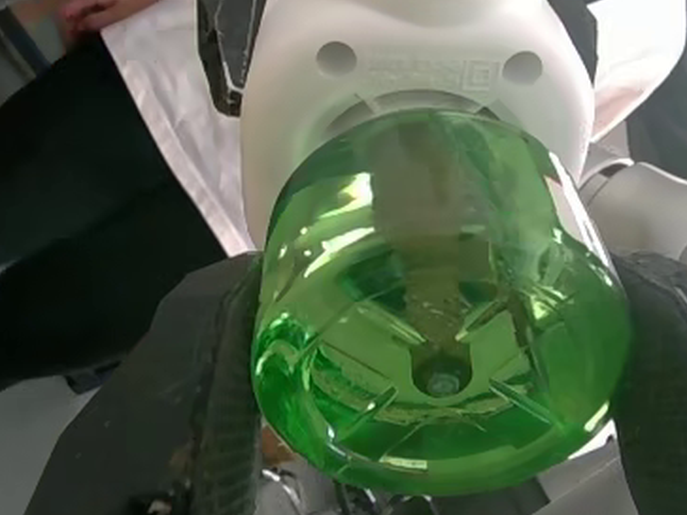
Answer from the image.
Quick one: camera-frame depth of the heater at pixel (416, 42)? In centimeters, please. 10.1
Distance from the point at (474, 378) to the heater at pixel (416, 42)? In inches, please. 1.8
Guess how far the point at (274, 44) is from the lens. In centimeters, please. 10.3
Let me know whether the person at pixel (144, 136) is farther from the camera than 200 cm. No.
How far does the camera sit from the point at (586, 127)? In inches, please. 4.4
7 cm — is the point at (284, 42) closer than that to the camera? No.
